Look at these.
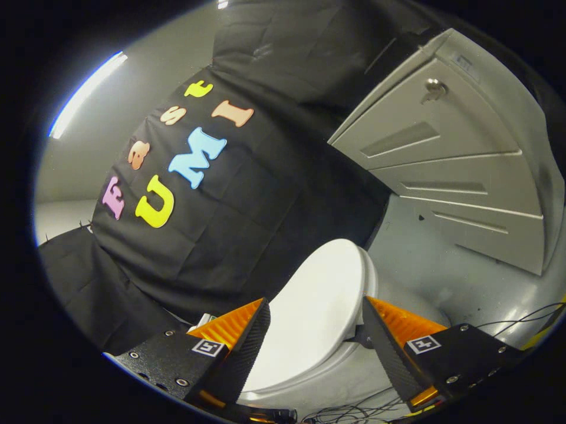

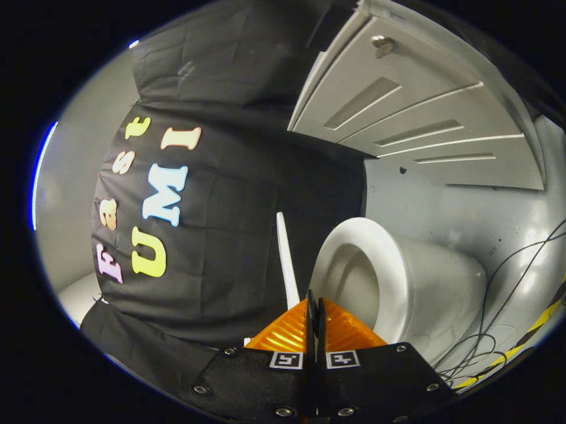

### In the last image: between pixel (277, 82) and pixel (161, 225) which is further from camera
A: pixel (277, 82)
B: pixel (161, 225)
B

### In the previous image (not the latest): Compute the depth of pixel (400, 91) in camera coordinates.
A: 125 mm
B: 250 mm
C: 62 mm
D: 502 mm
A

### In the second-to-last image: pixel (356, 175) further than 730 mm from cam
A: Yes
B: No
A

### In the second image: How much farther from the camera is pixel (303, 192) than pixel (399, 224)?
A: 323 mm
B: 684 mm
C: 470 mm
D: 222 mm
A

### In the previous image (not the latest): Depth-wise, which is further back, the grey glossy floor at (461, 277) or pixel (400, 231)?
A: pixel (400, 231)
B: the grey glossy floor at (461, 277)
A

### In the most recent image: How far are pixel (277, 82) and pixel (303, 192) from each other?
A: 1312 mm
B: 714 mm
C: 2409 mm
B

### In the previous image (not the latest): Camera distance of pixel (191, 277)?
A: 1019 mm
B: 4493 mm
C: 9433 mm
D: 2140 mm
A

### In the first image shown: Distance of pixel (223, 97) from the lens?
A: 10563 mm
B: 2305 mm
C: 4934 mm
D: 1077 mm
D

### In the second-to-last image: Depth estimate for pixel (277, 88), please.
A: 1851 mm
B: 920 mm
B

